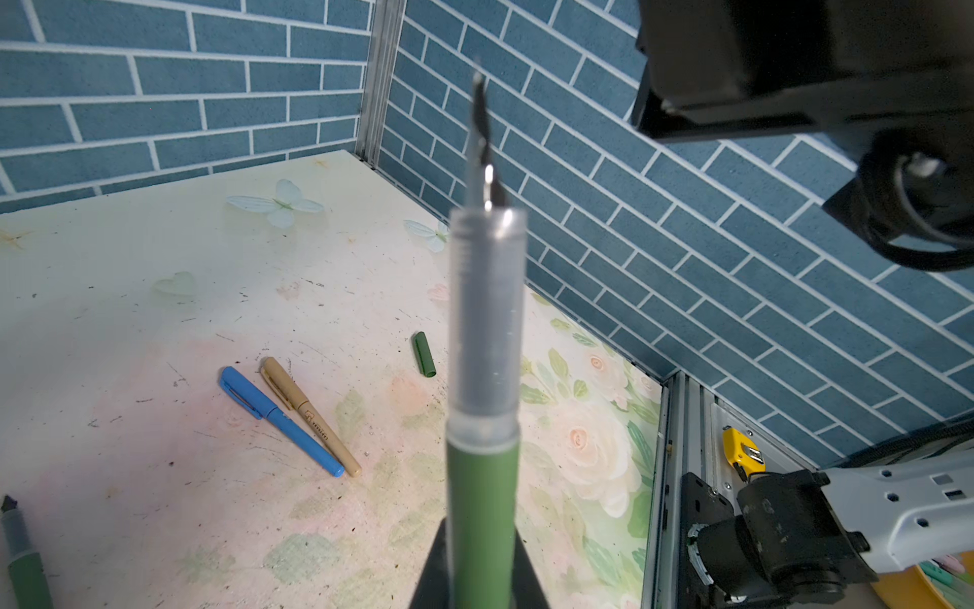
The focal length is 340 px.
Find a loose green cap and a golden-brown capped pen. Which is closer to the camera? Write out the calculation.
Loose green cap: at (424, 353), depth: about 40.0 cm
Golden-brown capped pen: at (311, 416), depth: about 30.7 cm
Compare the depths: 30.7 < 40.0
Closer to the camera: golden-brown capped pen
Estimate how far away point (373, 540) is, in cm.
27.7
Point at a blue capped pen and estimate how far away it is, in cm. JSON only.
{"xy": [279, 421], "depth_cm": 29.5}
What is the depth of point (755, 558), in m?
0.32
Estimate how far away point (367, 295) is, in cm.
43.3
